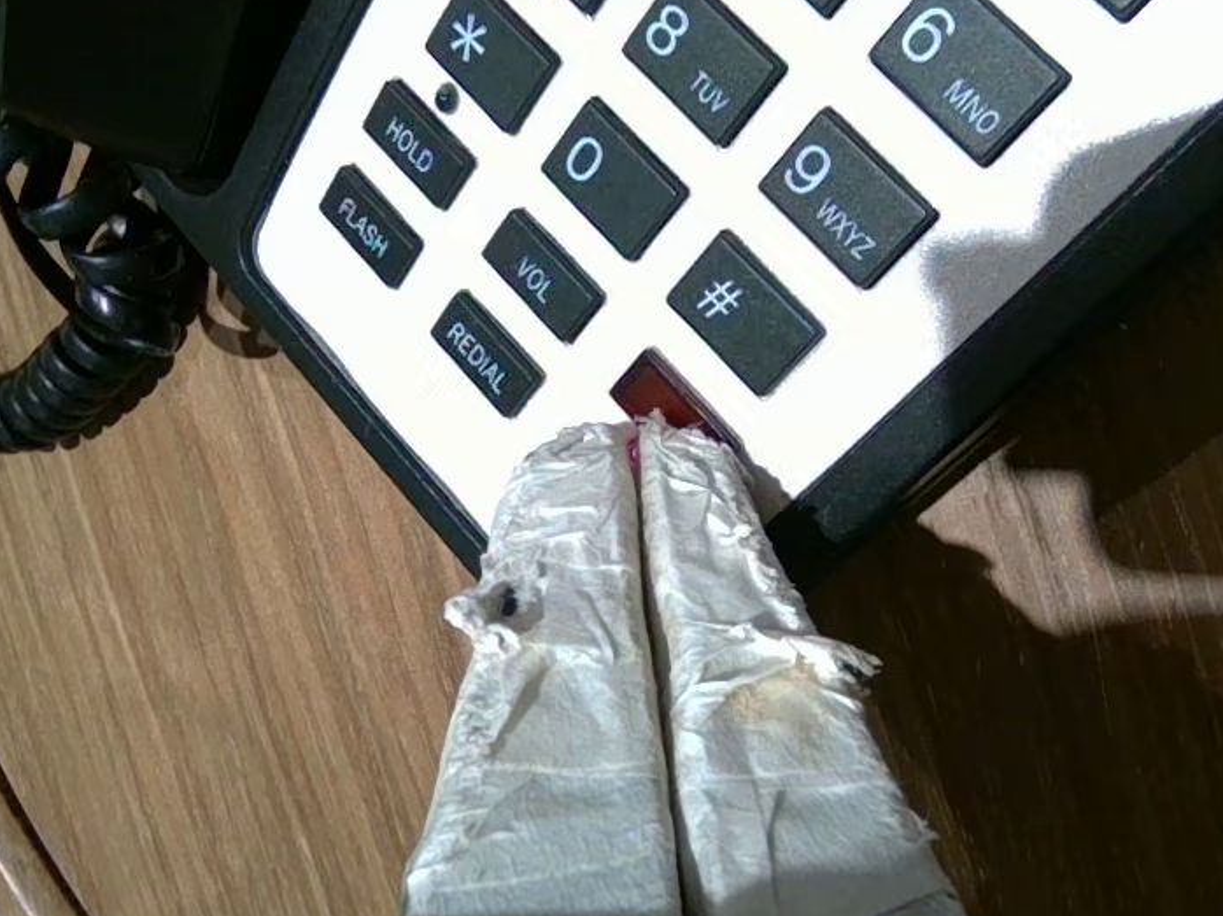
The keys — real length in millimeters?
It comes to about 15 millimeters.

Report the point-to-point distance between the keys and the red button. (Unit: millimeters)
approx 34 millimeters

